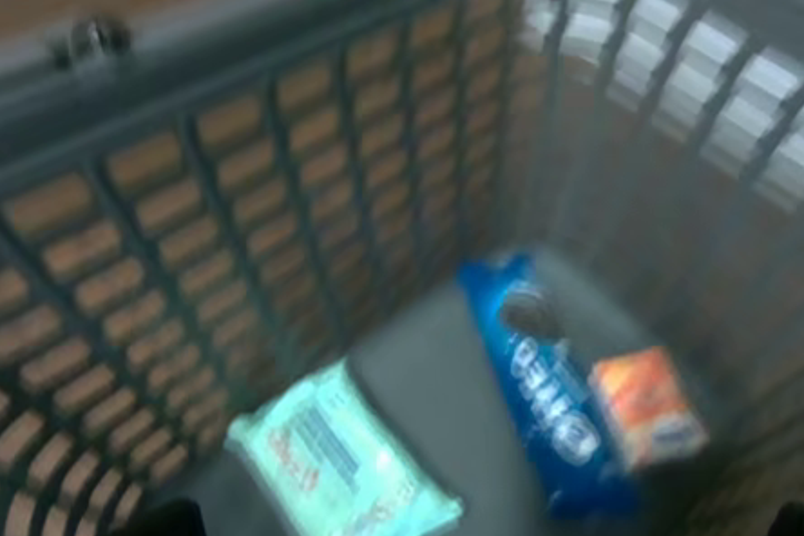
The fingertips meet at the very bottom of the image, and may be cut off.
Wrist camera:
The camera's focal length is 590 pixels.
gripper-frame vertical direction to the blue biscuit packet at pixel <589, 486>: down
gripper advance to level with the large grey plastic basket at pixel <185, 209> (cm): 17.3
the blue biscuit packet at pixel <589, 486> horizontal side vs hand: right
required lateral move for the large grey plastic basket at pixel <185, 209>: left
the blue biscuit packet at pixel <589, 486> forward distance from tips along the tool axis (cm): 20.2
